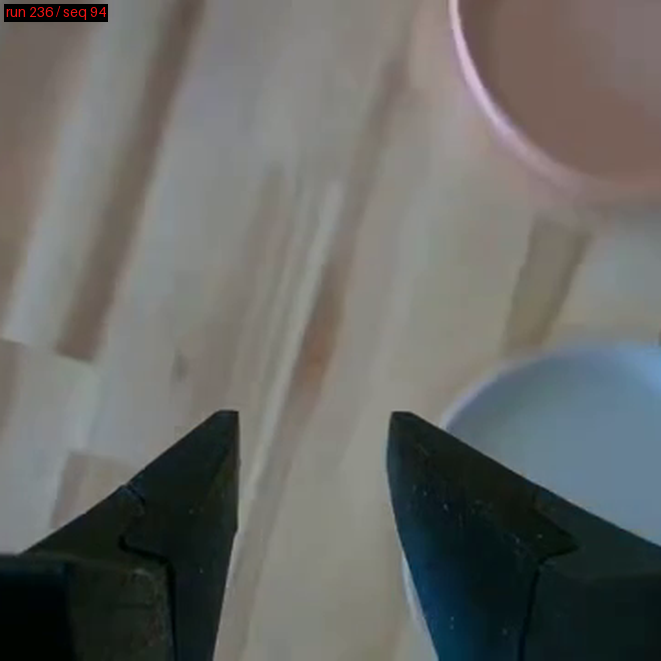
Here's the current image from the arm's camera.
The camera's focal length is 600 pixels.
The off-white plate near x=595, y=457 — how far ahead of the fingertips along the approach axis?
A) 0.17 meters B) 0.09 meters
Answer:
A) 0.17 meters
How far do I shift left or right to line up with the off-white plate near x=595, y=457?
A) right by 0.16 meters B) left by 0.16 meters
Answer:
A) right by 0.16 meters
